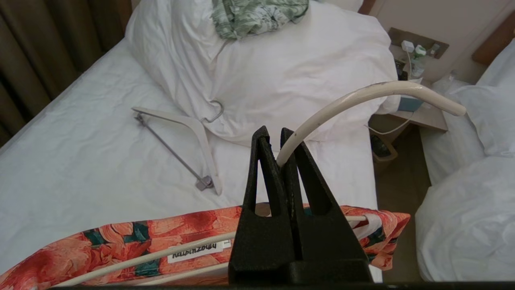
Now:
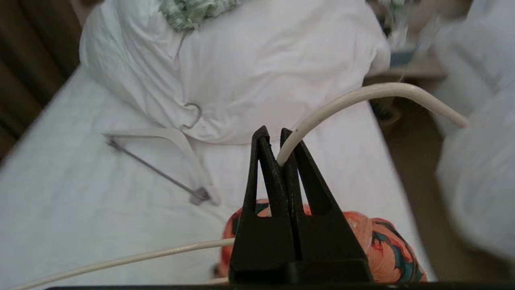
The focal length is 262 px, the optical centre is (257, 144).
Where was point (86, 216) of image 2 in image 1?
[105, 176]
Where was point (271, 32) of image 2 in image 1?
[301, 59]
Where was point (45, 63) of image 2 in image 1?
[86, 26]
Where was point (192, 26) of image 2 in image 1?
[235, 37]
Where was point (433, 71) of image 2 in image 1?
[435, 124]
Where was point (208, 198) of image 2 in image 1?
[212, 186]
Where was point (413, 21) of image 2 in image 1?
[428, 73]
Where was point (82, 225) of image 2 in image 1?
[100, 183]
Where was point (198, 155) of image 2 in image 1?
[211, 147]
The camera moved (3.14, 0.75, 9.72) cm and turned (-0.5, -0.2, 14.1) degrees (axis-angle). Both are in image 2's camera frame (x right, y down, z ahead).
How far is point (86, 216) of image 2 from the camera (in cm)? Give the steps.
In image 1: (105, 176)
Lens distortion: small
Corrected for the turn = (105, 176) rotated by (0.5, 0.2, -14.1) degrees = (118, 209)
Parallax in x = 118 - 86 = 32 px
Pixels from centre = 118 - 257 = -139 px
Depth = (focal length * move right - pixels from centre * move ahead) / parallax = (262 * 3.14 - (-139) * 9.72) / 32 = (822.68 - (-1351.08)) / 32 = 2173.76 / 32 = 67.9 cm
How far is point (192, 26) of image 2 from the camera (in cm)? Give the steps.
In image 1: (235, 37)
Lens distortion: small
Corrected for the turn = (235, 37) rotated by (0.5, 0.2, -14.1) degrees = (210, 43)
Parallax in x = 210 - 192 = 18 px
Pixels from centre = 210 - 257 = -47 px
Depth = (focal length * move right - pixels from centre * move ahead) / parallax = (262 * 3.14 - (-47) * 9.72) / 18 = (822.68 - (-456.84)) / 18 = 1279.52 / 18 = 71.1 cm
